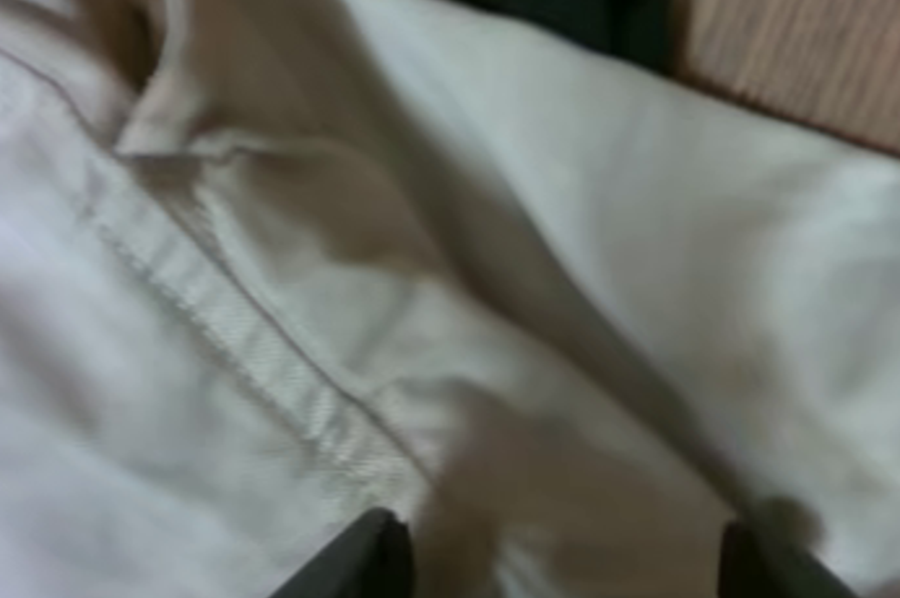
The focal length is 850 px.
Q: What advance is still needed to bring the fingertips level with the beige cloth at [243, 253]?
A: Approx. 2.0 cm.
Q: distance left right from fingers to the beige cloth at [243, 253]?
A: Left: 3.8 cm.
